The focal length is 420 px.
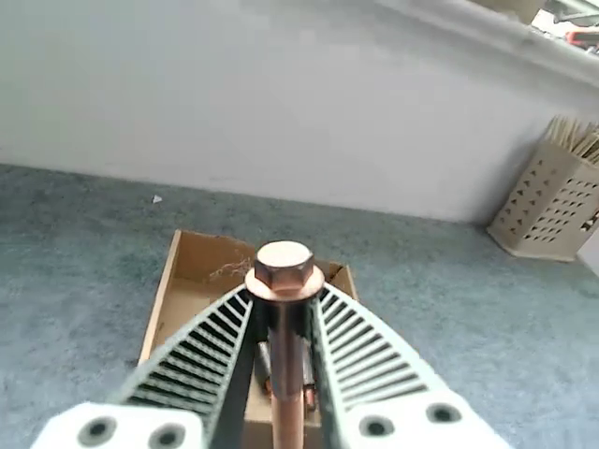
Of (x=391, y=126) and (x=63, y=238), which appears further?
(x=391, y=126)

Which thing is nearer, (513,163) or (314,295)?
(314,295)

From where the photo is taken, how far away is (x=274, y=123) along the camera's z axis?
477 mm

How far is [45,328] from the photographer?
0.974 feet

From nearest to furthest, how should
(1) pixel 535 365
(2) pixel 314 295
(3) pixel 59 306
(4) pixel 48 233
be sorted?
1. (2) pixel 314 295
2. (3) pixel 59 306
3. (4) pixel 48 233
4. (1) pixel 535 365

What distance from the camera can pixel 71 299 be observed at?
0.323 meters

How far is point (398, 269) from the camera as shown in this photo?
0.499 m

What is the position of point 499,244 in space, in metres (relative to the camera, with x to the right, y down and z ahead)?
(0.305, 0.031, 0.645)

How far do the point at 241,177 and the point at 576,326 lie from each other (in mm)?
453

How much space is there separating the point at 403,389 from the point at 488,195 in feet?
2.049

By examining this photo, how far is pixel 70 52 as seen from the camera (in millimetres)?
383

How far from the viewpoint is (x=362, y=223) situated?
563mm

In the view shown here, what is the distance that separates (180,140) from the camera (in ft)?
1.510

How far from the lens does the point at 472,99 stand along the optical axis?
52.8 cm

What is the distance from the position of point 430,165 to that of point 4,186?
0.492m

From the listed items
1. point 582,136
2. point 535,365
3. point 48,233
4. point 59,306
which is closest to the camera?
point 59,306

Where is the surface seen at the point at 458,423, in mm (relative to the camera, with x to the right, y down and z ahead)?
(27, 34, 72)

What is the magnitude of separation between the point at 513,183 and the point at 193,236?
51.1 cm

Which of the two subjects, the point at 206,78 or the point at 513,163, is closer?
the point at 206,78

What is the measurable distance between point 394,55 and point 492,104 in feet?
0.539

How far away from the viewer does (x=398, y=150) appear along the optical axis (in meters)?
0.546

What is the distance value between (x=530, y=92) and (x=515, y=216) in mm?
181

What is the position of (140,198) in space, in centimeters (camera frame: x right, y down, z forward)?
(-16.8, -2.7, 44.9)
